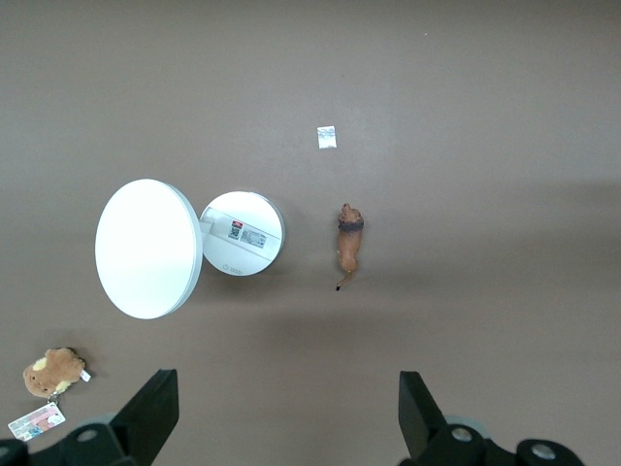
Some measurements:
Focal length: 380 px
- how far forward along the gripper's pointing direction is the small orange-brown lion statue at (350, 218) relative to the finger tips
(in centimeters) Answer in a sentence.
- The remaining forward travel before the fingers are even with the small orange-brown lion statue at (350, 218) is 30.9 centimeters.
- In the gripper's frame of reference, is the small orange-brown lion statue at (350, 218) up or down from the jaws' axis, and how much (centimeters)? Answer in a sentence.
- The up/down move of the end effector in its own frame that lines it up with the small orange-brown lion statue at (350, 218) is 5.8 centimeters up.
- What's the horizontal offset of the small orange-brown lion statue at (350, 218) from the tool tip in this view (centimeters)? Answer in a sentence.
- Compared with the fingertips, the small orange-brown lion statue at (350, 218) sits off to the side by 5.6 centimeters right.
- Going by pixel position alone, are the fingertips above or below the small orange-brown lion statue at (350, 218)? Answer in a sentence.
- In the shot, the fingertips are below the small orange-brown lion statue at (350, 218).
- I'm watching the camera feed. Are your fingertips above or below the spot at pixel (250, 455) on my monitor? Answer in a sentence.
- The fingertips appear above the spot at pixel (250, 455) in the photo.
